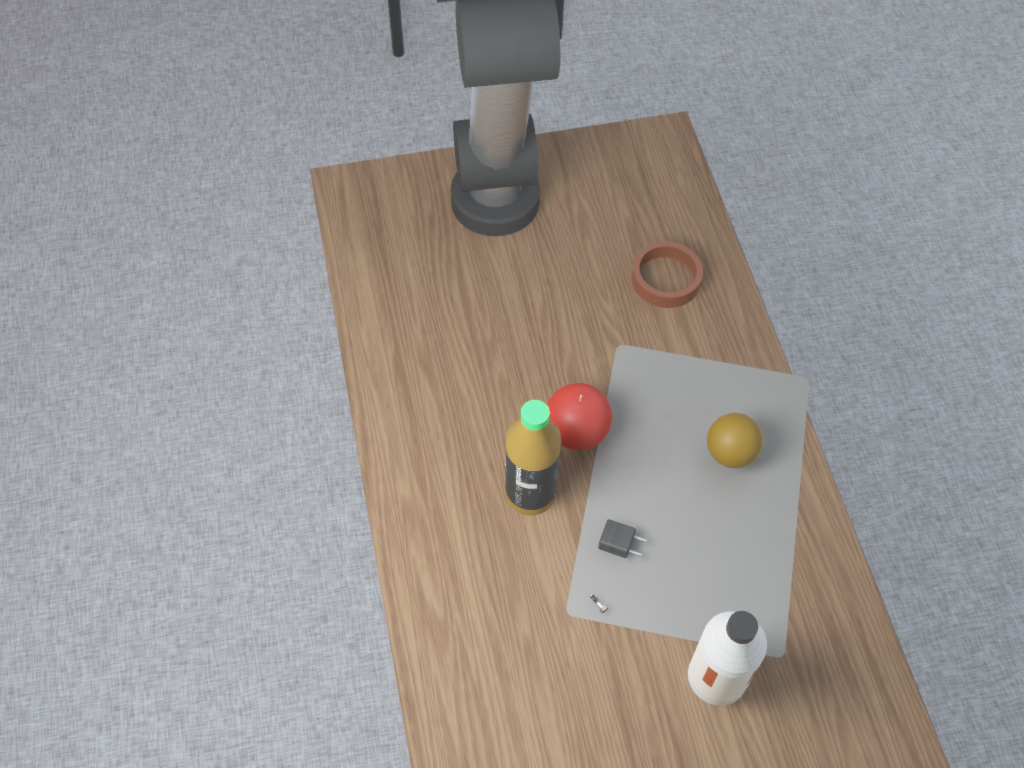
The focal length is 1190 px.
The nearer to the camera, of pixel (617, 691) and pixel (534, 87), is pixel (617, 691).
Comparing pixel (906, 287) and the plug seen at (618, 539), the smaller distance from the camera belongs to the plug seen at (618, 539).
The distance from the camera to the bottle seen at (727, 657) comes out to 120 cm.
Relative to the camera, pixel (646, 506) sits at a depth of 142 cm.
distance from the plug seen at (618, 539) to pixel (646, 506) is roughly 7 cm
For pixel (973, 465) versus pixel (550, 42), closer to the camera is pixel (550, 42).
The distance from pixel (617, 691) to the bottle seen at (727, 657) is 16 cm.
In this image, the depth of pixel (666, 764) is roughly 126 cm.
